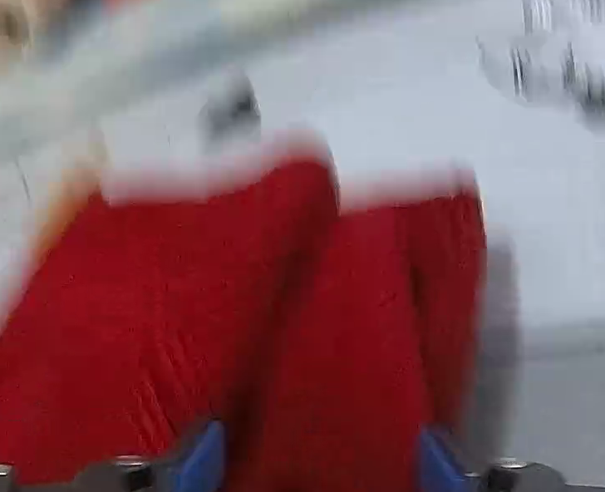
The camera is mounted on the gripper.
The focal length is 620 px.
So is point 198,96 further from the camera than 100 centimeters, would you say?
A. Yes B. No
B. No

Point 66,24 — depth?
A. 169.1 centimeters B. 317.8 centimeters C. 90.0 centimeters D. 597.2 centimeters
C. 90.0 centimeters

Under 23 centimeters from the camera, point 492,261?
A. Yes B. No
B. No

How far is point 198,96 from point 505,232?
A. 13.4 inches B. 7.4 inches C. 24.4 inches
A. 13.4 inches

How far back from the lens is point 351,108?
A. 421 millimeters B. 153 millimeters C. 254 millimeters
A. 421 millimeters

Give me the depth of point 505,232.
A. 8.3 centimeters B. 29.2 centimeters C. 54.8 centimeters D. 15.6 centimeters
B. 29.2 centimeters

